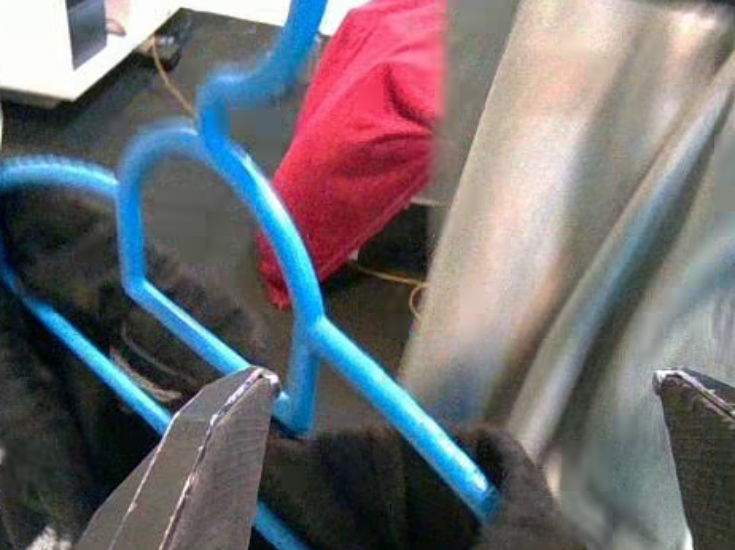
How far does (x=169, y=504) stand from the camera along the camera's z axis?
7.4 cm

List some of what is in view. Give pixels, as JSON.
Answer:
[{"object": "blue hanger", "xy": [291, 258]}]

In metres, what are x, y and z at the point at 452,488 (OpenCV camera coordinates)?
(0.019, 0.046, 0.136)

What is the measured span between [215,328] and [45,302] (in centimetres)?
5.9

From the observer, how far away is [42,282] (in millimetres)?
226

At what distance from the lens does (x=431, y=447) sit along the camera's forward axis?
13.4 cm

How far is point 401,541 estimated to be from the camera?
16.0 centimetres

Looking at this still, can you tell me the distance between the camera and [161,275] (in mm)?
216

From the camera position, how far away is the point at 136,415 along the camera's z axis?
22.2cm

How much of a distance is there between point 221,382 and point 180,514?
0.035m

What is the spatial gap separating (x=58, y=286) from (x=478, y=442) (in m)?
0.158

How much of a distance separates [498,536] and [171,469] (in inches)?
2.45

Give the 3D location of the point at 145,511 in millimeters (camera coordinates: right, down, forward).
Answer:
(-25, 27, 74)

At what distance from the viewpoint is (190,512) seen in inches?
2.94

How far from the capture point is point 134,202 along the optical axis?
19.2 cm
